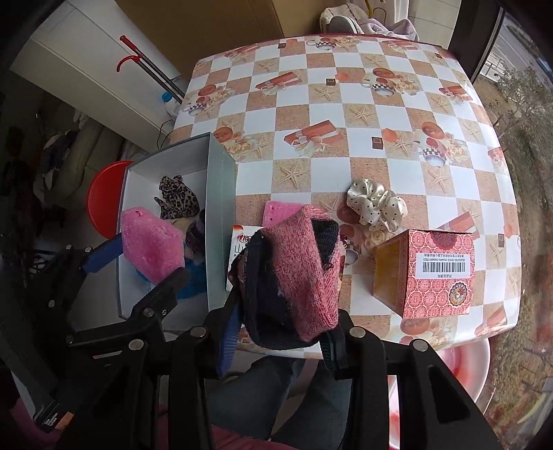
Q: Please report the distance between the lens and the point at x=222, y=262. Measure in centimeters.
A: 29.1 centimeters
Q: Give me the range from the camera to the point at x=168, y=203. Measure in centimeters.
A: 36.6 centimeters
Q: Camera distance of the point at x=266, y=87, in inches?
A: 15.3 inches
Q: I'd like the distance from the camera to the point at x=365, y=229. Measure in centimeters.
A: 30.8 centimeters
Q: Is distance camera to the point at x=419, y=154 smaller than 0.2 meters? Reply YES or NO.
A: NO
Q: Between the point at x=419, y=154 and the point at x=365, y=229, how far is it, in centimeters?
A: 17.8 centimeters
